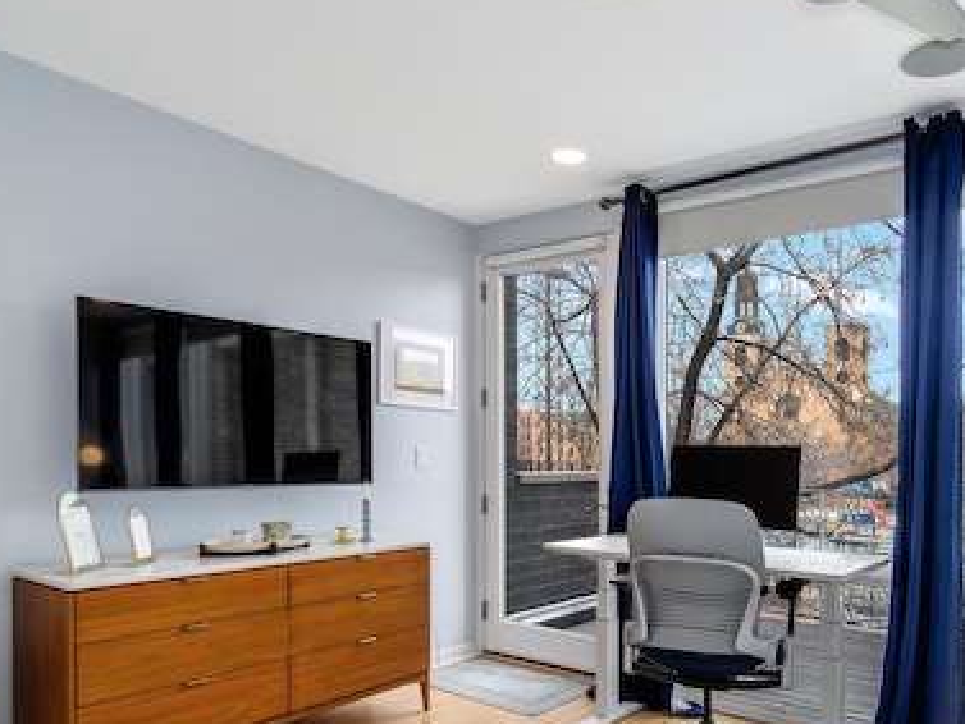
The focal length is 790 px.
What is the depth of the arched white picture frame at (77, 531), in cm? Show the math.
Opposite edges: (67, 491), (86, 571)
Physical size ≈ 26.8 cm
Size in pixels = √((86 - 67)² + (571 - 491)²) = 82 px
Distance = focal length × physical size / size in pixels = 790 × 26.8 / 82 = 258.2 cm
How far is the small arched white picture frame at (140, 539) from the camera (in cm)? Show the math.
Opposite edges: (135, 506), (144, 564)
Physical size ≈ 20.4 cm
Size in pixels = √((144 - 135)² + (564 - 506)²) = 59 px
Distance = focal length × physical size / size in pixels = 790 × 20.4 / 59 = 273.2 cm
